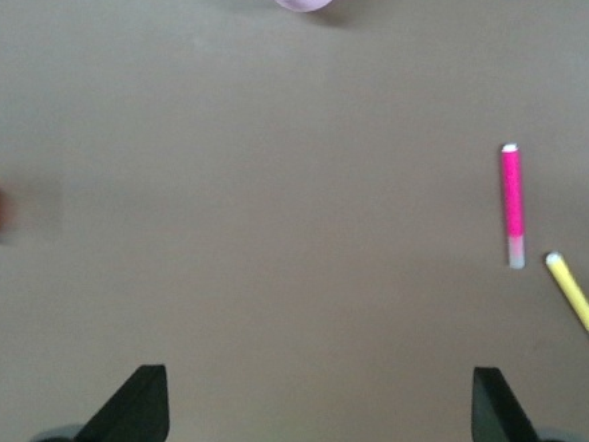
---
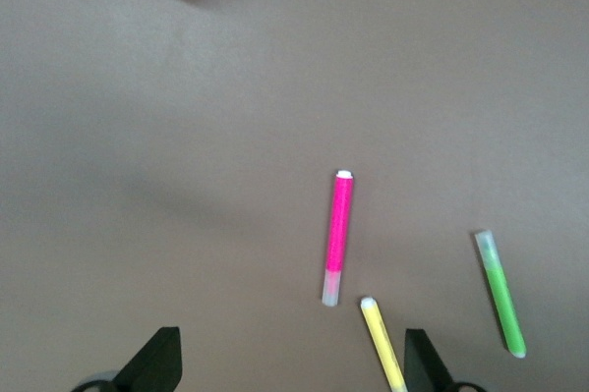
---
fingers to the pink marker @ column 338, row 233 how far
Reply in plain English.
Distance is 20.4 cm.
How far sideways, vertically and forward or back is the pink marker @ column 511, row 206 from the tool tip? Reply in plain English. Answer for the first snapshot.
17.5 cm right, 2.3 cm up and 38.1 cm forward, gripper frame.
